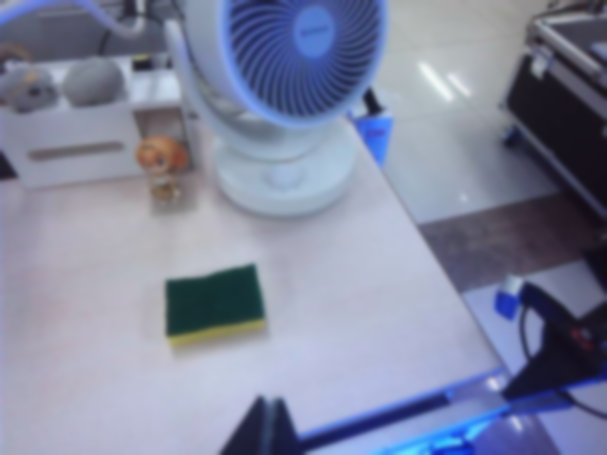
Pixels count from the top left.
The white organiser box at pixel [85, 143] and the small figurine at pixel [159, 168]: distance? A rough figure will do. 116 mm
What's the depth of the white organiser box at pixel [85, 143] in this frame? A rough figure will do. 573 mm
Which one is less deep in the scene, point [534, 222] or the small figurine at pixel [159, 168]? the small figurine at pixel [159, 168]
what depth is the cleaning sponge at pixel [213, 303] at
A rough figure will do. 466 mm
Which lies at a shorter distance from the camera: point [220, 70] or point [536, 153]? point [220, 70]
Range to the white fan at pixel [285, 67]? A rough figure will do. 435 mm
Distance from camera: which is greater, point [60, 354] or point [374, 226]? point [374, 226]
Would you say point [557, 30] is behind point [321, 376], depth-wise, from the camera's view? yes
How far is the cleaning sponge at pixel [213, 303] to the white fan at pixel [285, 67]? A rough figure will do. 258 mm
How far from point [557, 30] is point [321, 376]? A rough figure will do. 1643 mm
